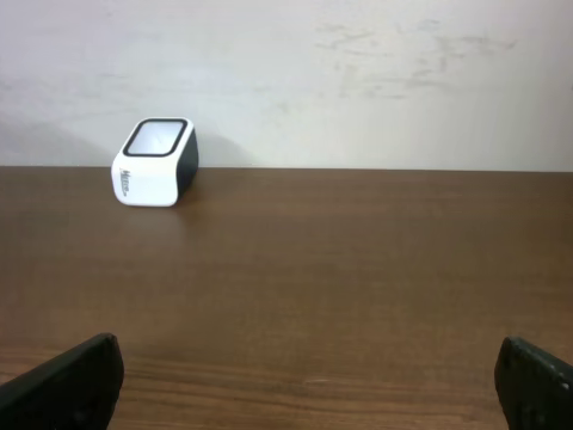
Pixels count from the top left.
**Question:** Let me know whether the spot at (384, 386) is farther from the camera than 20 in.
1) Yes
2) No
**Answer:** 2) No

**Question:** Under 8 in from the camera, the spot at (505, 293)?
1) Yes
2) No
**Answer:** 2) No

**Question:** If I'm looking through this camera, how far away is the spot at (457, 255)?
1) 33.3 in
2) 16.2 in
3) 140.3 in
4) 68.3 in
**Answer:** 2) 16.2 in

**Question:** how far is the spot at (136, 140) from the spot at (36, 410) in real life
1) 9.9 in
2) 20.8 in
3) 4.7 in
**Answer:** 2) 20.8 in

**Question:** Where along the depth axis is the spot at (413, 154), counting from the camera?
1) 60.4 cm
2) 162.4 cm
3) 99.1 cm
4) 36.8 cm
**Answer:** 1) 60.4 cm

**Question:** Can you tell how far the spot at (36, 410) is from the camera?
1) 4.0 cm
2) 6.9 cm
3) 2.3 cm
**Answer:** 2) 6.9 cm

